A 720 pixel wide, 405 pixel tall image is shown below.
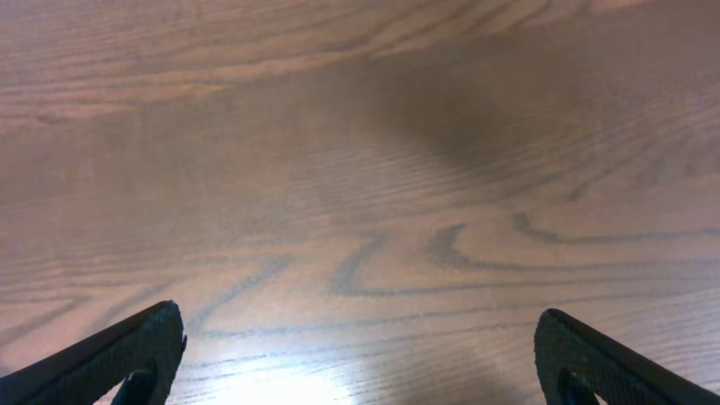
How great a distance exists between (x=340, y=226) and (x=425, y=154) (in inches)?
4.11

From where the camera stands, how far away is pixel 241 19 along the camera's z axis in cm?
37.7

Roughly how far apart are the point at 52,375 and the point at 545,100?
387 millimetres

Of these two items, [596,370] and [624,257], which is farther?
[624,257]

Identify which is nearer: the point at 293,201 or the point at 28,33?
the point at 293,201

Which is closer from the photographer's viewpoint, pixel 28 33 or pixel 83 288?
pixel 83 288

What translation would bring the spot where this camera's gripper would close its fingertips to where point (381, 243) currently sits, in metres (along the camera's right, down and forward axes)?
(0.023, 0.004, 0.236)

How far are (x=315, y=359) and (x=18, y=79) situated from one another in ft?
1.374

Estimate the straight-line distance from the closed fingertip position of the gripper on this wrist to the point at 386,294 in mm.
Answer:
235

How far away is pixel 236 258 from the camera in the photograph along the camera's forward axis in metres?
0.336

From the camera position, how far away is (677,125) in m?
0.335

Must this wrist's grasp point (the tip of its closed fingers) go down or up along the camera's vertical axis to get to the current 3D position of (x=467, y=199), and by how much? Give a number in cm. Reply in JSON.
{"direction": "up", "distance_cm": 3.6}

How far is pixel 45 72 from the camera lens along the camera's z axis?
1.244ft

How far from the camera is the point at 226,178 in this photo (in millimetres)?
349

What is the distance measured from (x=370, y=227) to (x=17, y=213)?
0.346m

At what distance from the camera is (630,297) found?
31.2 cm

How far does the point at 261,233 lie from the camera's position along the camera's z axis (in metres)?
0.338

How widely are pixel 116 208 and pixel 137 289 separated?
3.21 inches

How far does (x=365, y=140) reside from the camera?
348mm

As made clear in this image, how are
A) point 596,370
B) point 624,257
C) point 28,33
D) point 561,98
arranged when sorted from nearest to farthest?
point 596,370, point 624,257, point 561,98, point 28,33

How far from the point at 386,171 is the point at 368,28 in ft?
0.491

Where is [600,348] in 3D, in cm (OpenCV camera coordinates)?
(4.8, 2.9, 7.1)

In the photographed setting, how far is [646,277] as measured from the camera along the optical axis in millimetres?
314

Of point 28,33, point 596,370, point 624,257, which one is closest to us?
point 596,370

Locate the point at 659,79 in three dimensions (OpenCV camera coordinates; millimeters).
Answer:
(288, -115, 343)

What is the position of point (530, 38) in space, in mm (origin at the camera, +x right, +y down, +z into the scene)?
(171, -160, 357)

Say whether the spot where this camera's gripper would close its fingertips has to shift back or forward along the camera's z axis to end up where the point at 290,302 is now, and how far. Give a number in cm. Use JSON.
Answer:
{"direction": "forward", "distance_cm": 23.2}
